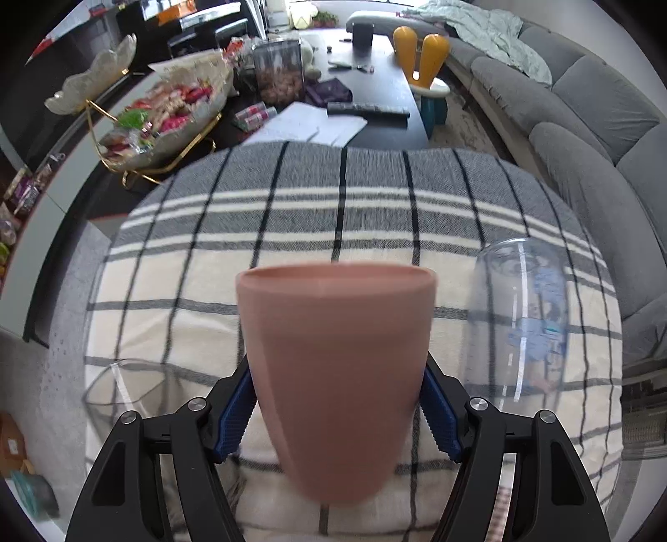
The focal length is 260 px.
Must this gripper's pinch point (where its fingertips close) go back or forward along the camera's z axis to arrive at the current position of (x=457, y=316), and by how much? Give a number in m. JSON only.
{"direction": "forward", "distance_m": 0.041}

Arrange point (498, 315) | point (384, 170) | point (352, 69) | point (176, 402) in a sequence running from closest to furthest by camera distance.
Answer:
point (498, 315), point (176, 402), point (384, 170), point (352, 69)

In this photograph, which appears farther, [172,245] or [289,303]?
[172,245]

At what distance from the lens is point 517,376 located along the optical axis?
10.2 centimetres

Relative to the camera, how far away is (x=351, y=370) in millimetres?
70

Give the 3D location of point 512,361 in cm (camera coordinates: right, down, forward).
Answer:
(8.9, 3.8, 10.4)

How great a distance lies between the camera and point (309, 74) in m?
0.452

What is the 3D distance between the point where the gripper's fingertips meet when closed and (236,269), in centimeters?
10.7

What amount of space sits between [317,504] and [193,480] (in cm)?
12.5

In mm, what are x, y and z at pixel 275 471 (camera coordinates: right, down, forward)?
(-40, 119, 131)

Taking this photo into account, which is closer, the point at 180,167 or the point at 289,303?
the point at 289,303

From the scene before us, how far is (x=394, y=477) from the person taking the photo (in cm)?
13.0

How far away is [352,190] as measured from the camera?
8.33 inches

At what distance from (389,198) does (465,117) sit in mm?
1462

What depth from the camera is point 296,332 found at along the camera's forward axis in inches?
2.58

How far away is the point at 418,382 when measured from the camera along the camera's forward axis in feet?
0.290

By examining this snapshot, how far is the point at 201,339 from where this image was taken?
0.537 ft

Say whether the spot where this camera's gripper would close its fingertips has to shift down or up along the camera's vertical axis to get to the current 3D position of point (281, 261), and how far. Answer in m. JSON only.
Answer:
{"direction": "up", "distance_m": 0.055}

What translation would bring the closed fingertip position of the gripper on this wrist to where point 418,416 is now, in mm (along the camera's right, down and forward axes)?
(52, 48, 17)

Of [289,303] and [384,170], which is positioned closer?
[289,303]

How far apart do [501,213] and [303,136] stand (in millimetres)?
326

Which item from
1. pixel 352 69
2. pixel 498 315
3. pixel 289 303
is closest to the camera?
pixel 289 303

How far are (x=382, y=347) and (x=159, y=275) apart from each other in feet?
0.662

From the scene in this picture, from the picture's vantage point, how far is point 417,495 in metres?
0.122

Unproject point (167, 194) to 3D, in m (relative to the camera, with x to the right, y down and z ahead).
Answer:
(-0.183, -0.099, 0.219)

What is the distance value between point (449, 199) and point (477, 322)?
129 mm

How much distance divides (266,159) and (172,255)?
0.131 metres
